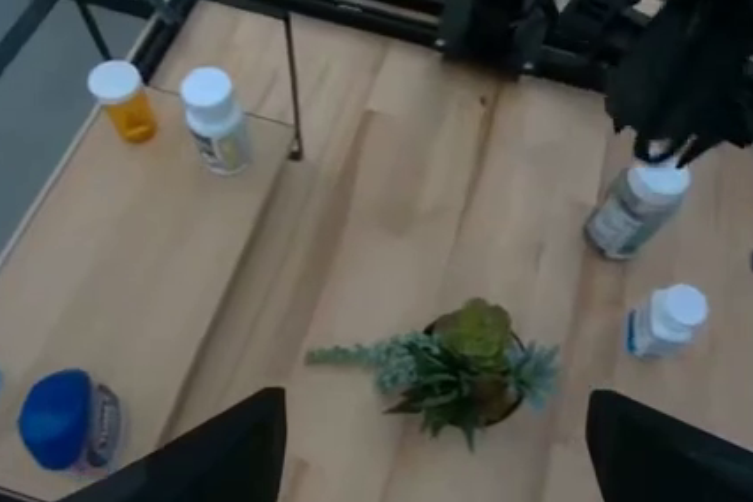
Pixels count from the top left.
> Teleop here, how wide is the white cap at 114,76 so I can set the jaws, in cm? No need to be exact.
roughly 4cm
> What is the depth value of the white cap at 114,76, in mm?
roughly 515mm
